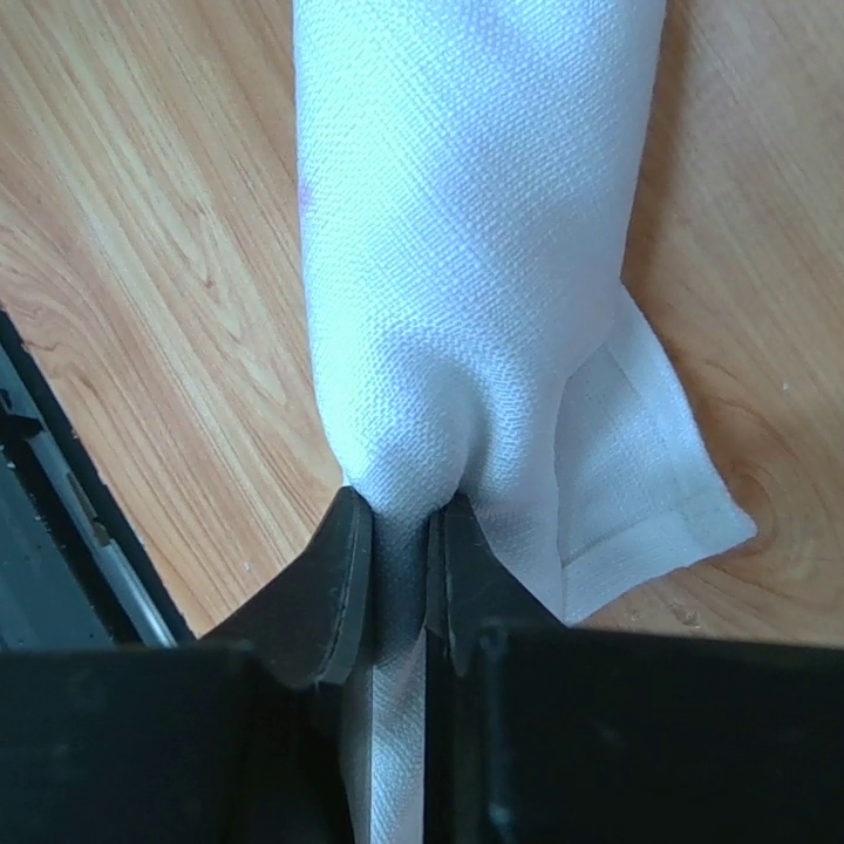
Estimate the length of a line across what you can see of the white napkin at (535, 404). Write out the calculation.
True span: about 6.4 cm
Endpoints: (323, 423), (681, 392)
Span in pixels = sqrt((681 - 323)^2 + (423 - 392)^2) = 359 px
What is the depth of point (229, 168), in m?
0.176
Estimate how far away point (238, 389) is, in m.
0.195
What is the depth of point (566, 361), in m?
0.126
